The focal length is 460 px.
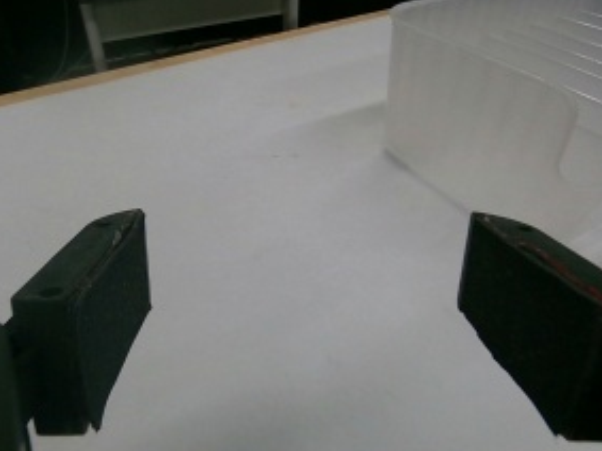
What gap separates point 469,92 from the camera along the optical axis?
0.781 ft

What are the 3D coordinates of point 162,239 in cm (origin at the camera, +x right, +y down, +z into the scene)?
(-7.8, 0.8, 25.4)

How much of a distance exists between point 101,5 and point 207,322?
160.7 cm

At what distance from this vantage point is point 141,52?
1677 millimetres

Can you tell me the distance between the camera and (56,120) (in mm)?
343

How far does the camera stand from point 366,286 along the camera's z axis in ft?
0.778

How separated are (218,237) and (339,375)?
4.03 inches

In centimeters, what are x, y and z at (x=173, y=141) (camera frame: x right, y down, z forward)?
(-9.3, -6.1, 32.6)

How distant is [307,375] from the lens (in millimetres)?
199

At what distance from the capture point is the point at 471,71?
0.760 ft

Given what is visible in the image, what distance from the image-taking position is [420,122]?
10.86 inches

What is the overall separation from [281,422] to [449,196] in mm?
170

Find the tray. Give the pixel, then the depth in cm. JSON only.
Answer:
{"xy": [492, 120], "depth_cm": 23.3}

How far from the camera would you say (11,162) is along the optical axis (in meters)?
0.300

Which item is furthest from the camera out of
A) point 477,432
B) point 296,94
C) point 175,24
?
point 175,24

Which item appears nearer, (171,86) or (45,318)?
(45,318)

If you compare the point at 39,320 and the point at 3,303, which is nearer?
the point at 39,320

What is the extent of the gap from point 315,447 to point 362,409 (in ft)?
0.082
